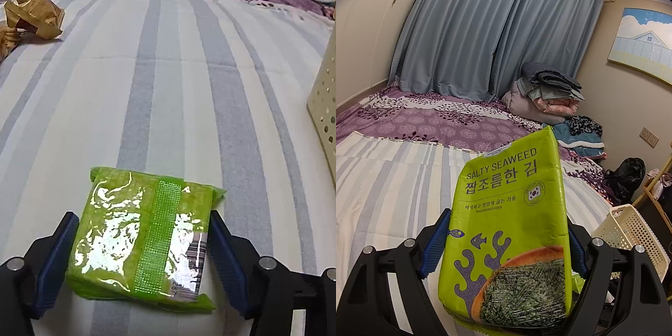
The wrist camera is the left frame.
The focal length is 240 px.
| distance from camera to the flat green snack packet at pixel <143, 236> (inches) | 4.2 |
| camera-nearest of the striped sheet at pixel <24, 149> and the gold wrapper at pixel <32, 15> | striped sheet |
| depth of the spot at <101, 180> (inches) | 4.8 |
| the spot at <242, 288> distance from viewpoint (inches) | 2.9 |
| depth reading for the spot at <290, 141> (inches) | 6.5 |
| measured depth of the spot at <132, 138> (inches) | 6.2 |
